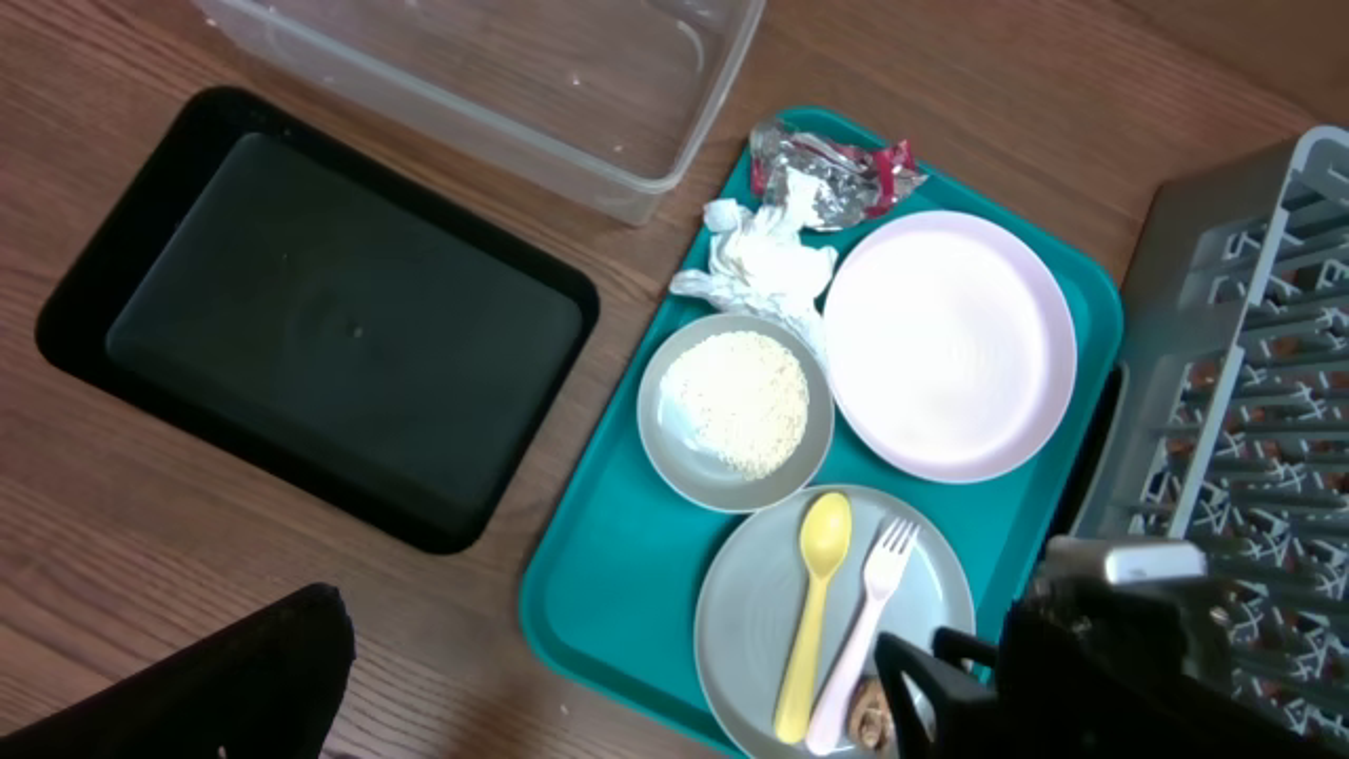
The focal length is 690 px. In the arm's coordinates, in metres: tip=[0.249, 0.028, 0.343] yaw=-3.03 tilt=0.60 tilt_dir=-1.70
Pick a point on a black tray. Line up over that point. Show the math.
Black tray: at (291, 304)
Where the gripper would land: (583, 498)
Error right in the picture ≈ -0.184 m
Error up in the picture ≈ 0.117 m
Picture right, in the arm's axes = (cos(yaw), sin(yaw)) = (cos(-3.03), sin(-3.03)) = (-0.994, -0.111)
Picture up, in the arm's axes = (-sin(yaw), cos(yaw)) = (0.111, -0.994)
Move = error right × picture right + error up × picture up = -0.184 × (-0.994, -0.111) + 0.117 × (0.111, -0.994) = (0.196, -0.096) m
New position = tip + move = (0.249, 0.028) + (0.196, -0.096) = (0.445, -0.068) m
Distance to move = √(0.196² + (-0.096)²) = 0.218 m
Lined up before moving (within 0.02 m)? 0.218 ≥ 0.02, so no
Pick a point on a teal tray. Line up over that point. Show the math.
Teal tray: at (629, 545)
Where the gripper would land: (583, 498)
Error right in the picture ≈ 0.030 m
Error up in the picture ≈ -0.031 m
Picture right, in the arm's axes = (cos(yaw), sin(yaw)) = (cos(-3.03), sin(-3.03)) = (-0.994, -0.111)
Picture up, in the arm's axes = (-sin(yaw), cos(yaw)) = (0.111, -0.994)
Move = error right × picture right + error up × picture up = 0.030 × (-0.994, -0.111) + (-0.031) × (0.111, -0.994) = (-0.033, 0.027) m
New position = tip + move = (0.249, 0.028) + (-0.033, 0.027) = (0.216, 0.055) m
Distance to move = √((-0.033)² + 0.027²) = 0.043 m
Lined up before moving (within 0.02 m)? 0.043 ≥ 0.02, so no
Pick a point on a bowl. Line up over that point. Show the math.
Bowl: at (705, 481)
Where the gripper would land: (583, 498)
Error right in the picture ≈ 0.076 m
Error up in the picture ≈ 0.011 m
Picture right, in the arm's axes = (cos(yaw), sin(yaw)) = (cos(-3.03), sin(-3.03)) = (-0.994, -0.111)
Picture up, in the arm's axes = (-sin(yaw), cos(yaw)) = (0.111, -0.994)
Move = error right × picture right + error up × picture up = 0.076 × (-0.994, -0.111) + 0.011 × (0.111, -0.994) = (-0.074, -0.019) m
New position = tip + move = (0.249, 0.028) + (-0.074, -0.019) = (0.175, 0.009) m
Distance to move = √((-0.074)² + (-0.019)²) = 0.076 m
Lined up before moving (within 0.02 m)? 0.076 ≥ 0.02, so no
